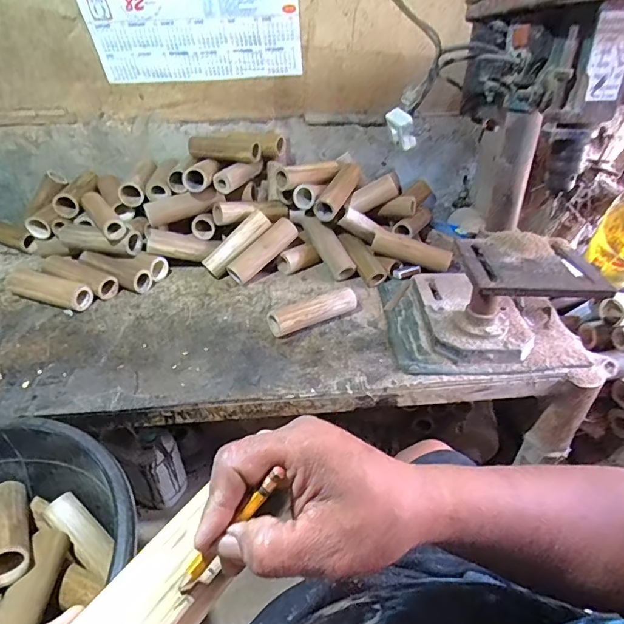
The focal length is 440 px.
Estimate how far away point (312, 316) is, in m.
0.84
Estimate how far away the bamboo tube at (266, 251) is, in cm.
100.5
